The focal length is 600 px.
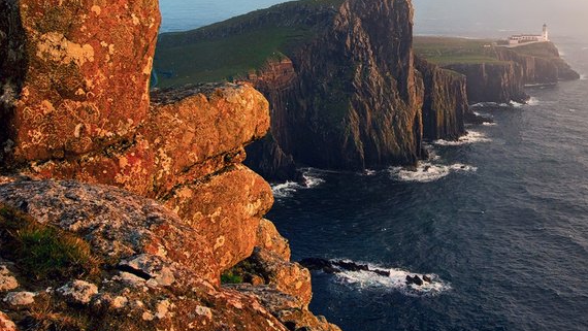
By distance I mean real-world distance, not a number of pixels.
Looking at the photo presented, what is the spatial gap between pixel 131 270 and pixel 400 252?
64930 millimetres

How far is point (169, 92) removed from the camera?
88.6 ft

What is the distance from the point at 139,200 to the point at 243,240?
9404 millimetres

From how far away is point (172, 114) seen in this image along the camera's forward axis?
25.3 m

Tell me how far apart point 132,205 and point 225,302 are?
5.27 meters

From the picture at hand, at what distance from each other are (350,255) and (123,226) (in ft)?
204

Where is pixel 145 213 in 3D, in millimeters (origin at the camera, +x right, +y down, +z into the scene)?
(-4164, 1432, 18149)

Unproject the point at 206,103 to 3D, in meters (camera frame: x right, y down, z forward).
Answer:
(-3.52, -2.58, 26.25)

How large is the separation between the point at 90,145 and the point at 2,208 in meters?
6.96

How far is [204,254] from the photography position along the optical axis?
60.4ft

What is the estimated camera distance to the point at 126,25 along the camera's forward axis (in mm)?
22692

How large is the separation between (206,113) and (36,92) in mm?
6801

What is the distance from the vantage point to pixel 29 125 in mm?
21279

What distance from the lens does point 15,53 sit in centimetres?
2096

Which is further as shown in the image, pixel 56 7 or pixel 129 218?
pixel 56 7

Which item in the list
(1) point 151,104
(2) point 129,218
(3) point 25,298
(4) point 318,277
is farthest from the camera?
(4) point 318,277

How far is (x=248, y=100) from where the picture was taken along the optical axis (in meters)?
27.4

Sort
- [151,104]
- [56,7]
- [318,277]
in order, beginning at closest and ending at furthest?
1. [56,7]
2. [151,104]
3. [318,277]

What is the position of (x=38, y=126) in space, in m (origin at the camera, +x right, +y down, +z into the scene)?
(-8.31, -1.26, 21.45)

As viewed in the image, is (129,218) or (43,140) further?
(43,140)

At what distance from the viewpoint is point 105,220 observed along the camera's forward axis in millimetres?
16847

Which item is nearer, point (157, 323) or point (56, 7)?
point (157, 323)

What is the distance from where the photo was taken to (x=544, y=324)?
5638 cm
